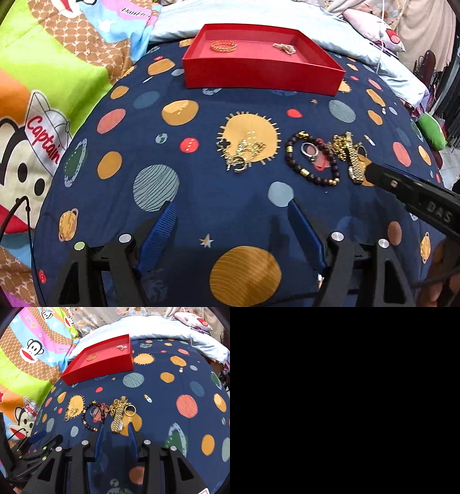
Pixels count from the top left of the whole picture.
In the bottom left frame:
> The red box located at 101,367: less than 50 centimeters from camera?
yes
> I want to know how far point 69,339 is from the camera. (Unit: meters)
0.560 meters
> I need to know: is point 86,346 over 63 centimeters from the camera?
no
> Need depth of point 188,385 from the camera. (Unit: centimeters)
14.2 centimeters
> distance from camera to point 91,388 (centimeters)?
23.3 centimeters
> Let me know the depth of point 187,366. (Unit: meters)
0.169 meters
